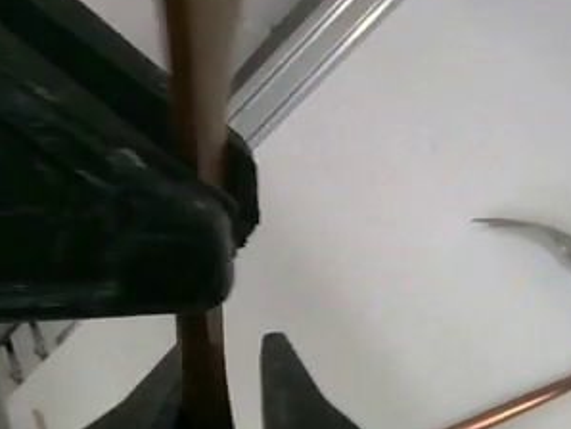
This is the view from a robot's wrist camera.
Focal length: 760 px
<question>Camera-to-spot at pixel (x=512, y=269) range? Tell me briefly.</question>
<answer>Around 36.6 cm.</answer>
<question>Which is closer to where the photo was taken from, the spot at pixel (x=455, y=81) or the spot at pixel (x=186, y=238)? Tell me briefly.</question>
<answer>The closer one is the spot at pixel (x=186, y=238).</answer>
<question>How far back from the lens is the spot at pixel (x=525, y=196)? Tell me briefly.</question>
<answer>Approximately 37.9 cm.</answer>
<question>From where the camera stands, is the spot at pixel (x=87, y=16) or the spot at pixel (x=110, y=18) closer? Tell me briefly.</question>
<answer>The spot at pixel (x=87, y=16) is nearer.</answer>
<question>Please report the distance between the lens and the spot at pixel (x=405, y=136). Tell me briefly.</question>
<answer>Estimated at 43.6 cm.</answer>
<question>what is distance between the spot at pixel (x=186, y=238) and the spot at pixel (x=405, y=136)
Tell me briefly.</question>
<answer>36.5 cm or so.</answer>
